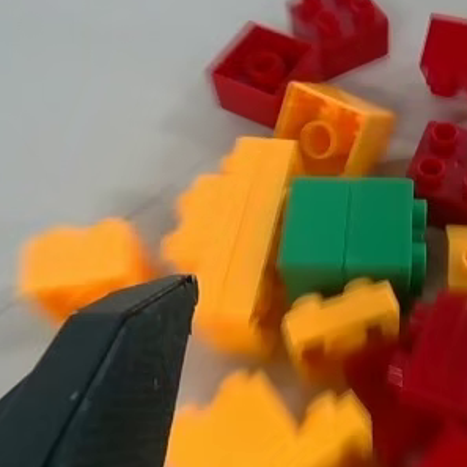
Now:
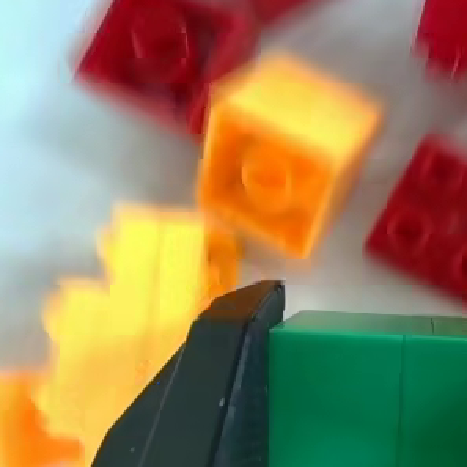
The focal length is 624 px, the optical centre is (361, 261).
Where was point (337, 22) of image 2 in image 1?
[375, 79]
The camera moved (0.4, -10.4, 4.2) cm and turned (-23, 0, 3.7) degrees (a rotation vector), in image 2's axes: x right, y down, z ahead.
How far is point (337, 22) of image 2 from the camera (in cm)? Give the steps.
In image 1: (375, 79)
Lens distortion: small
Without the rotation = (375, 79) rotated by (23, 0, -3.7) degrees = (354, -250)
Shift in y = -250 - 22 = -272 px
Pixels from centre = -250 - 261 = -511 px
Depth = (focal length * move down - pixels from centre * move ahead) / shift = (624 * (-10.4) - (-511) * 4.2) / (-272) = (-6489.6 - (-2146.2)) / (-272) = -4343.4 / (-272) = 16.0 cm
